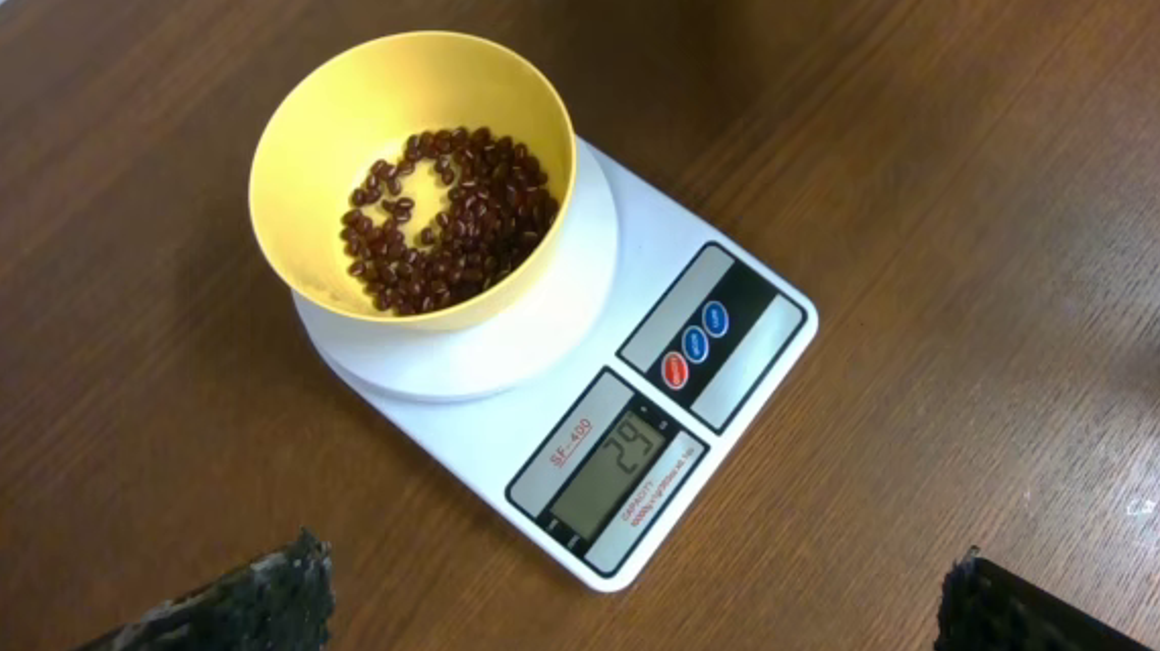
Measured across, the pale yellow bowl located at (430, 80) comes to 4.6 in.
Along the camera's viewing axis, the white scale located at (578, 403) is 10.9 in out.
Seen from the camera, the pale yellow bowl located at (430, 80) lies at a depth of 10.6 in.
